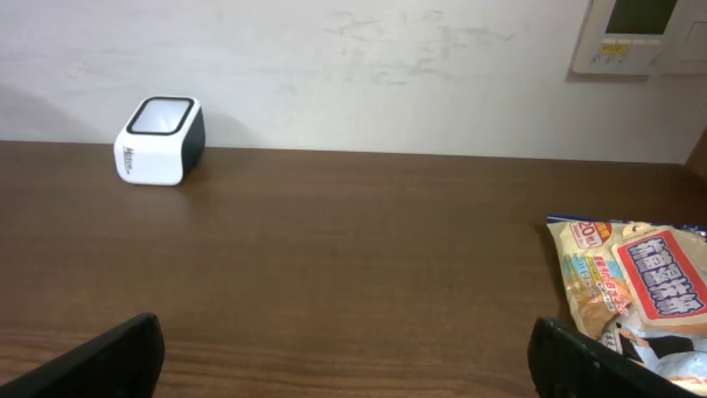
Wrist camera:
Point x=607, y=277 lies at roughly 33.3 cm from the camera.
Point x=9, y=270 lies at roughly 35.1 cm from the camera.
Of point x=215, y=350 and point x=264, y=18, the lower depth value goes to point x=215, y=350.
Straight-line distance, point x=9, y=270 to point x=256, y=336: 26.0 cm.
